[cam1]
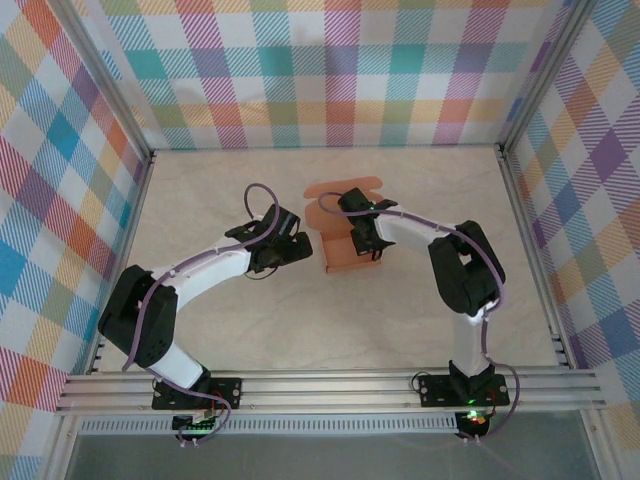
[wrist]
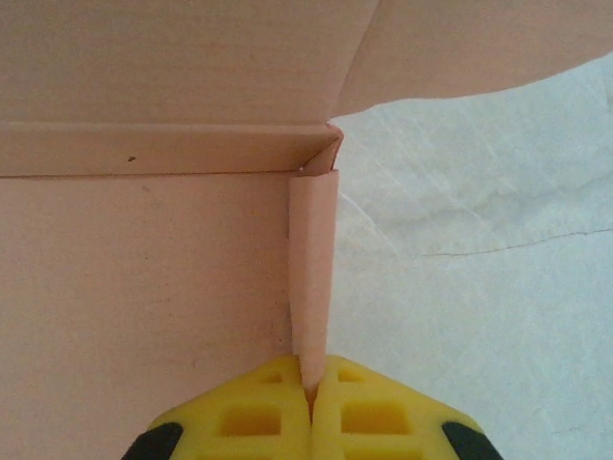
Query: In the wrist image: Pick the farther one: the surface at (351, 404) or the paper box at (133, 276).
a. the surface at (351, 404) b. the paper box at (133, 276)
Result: b.
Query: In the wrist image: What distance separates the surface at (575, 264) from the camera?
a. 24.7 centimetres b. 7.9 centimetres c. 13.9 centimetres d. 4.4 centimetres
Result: c.
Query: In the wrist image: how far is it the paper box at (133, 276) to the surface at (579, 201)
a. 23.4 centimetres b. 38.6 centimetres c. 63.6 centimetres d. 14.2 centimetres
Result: d.
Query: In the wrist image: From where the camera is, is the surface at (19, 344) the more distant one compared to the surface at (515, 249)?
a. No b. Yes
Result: a.
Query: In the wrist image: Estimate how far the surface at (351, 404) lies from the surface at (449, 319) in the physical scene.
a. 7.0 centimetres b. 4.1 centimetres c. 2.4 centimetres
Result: a.
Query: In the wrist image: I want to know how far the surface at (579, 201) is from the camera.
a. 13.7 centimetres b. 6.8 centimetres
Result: a.
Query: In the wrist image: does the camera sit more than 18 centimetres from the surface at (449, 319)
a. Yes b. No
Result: b.
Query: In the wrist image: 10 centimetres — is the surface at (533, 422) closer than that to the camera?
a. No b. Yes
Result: a.
